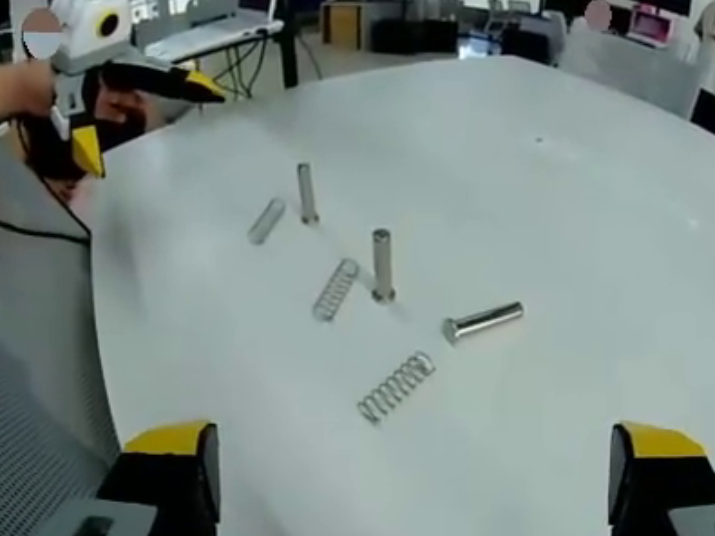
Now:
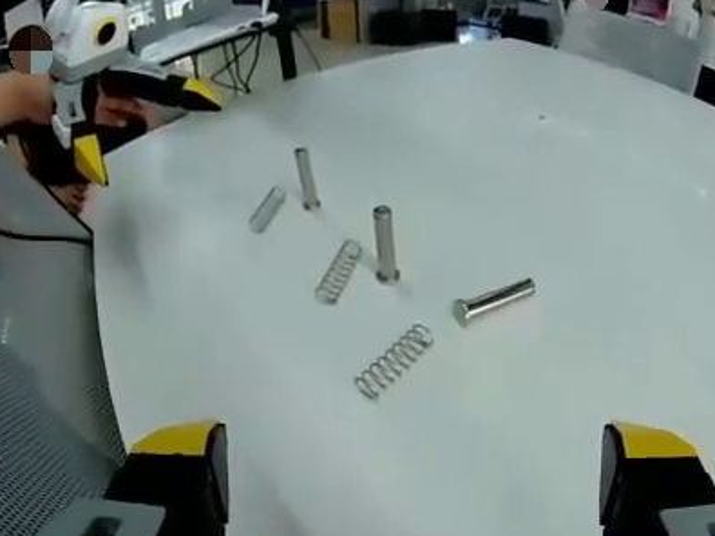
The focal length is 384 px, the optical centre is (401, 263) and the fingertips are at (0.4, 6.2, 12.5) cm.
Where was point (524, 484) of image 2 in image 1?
[510, 504]
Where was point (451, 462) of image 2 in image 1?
[443, 483]
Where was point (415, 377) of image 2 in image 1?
[413, 402]
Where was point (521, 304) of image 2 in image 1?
[510, 326]
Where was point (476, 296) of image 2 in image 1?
[466, 315]
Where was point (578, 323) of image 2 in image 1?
[565, 345]
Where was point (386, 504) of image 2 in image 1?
[378, 523]
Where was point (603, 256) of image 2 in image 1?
[592, 279]
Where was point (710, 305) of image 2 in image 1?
[696, 332]
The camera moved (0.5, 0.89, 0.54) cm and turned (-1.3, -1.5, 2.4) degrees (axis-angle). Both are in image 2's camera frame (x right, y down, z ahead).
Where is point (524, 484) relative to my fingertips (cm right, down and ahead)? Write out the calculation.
Same point in image 1: (510, 504)
Lens distortion: too large to triangulate
Depth ≈ 15.9 cm
Right of the camera ≈ 6.0 cm
Down from the camera ≈ 10.9 cm
Offset = (right, down, depth) − fingertips = (6.0, 10.9, 15.9) − (0.4, 6.2, 12.5) = (5.6, 4.7, 3.4) cm
Between the fingers? no
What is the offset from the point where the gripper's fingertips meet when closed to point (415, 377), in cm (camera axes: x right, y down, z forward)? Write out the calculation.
Same point in image 1: (413, 402)
Lens distortion: too large to triangulate
Depth ≈ 21.1 cm
Right of the camera ≈ 0.8 cm
Down from the camera ≈ 6.5 cm
Offset = (right, down, depth) − fingertips = (0.8, 6.5, 21.1) − (0.4, 6.2, 12.5) = (0.4, 0.3, 8.6) cm
Between the fingers? no
